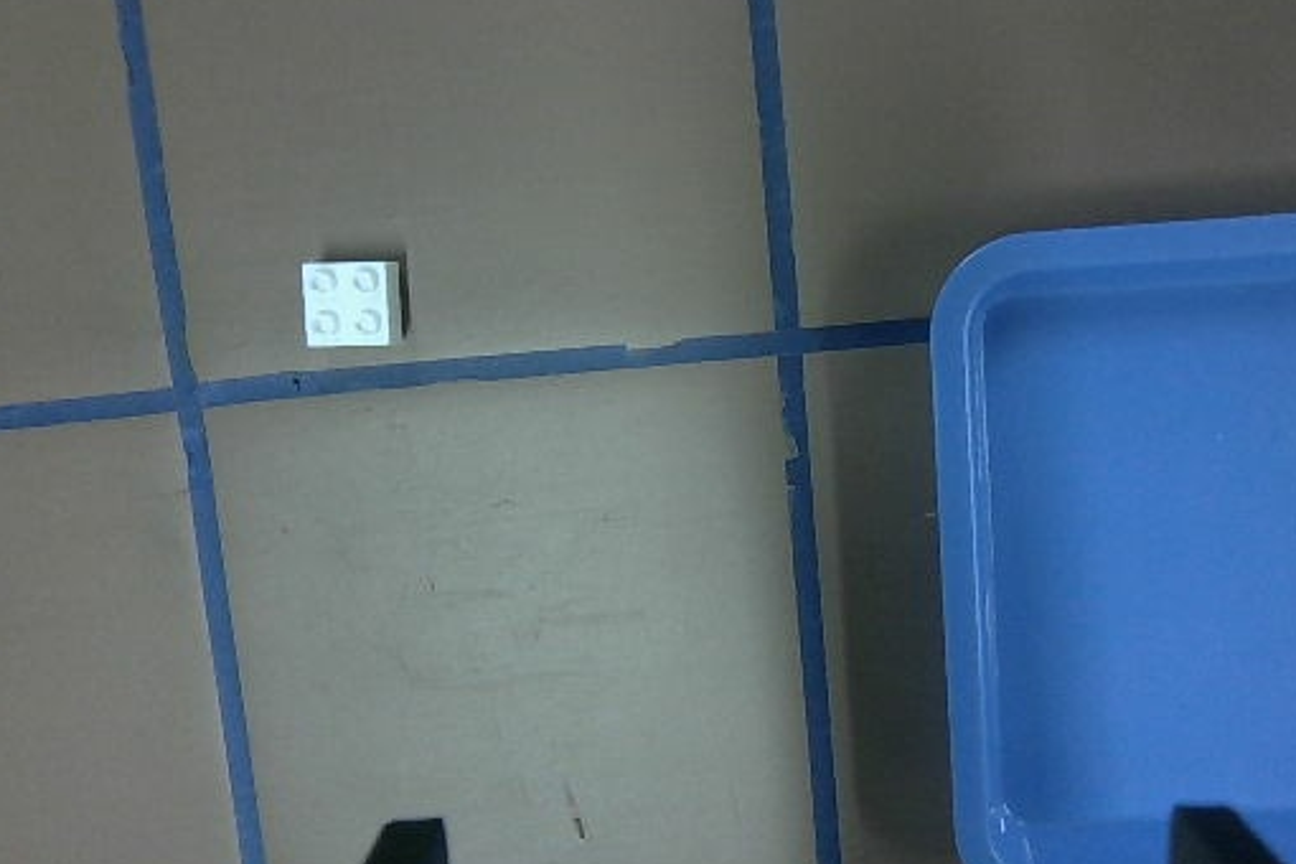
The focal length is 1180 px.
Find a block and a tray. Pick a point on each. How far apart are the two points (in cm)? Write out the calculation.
Block: pixel (354, 298), depth ≈ 44.8 cm
Tray: pixel (1228, 435), depth ≈ 46.2 cm
Offset across the image ≈ 34.2 cm
Depth offset = 46.2 − 44.8 = 1.4 cm
Total distance = √(offset across the image² + depth offset²) = √(34.2² + 1.4²) = 34.2 cm
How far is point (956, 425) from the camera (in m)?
0.43
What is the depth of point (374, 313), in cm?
44.8
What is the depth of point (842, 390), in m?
0.47
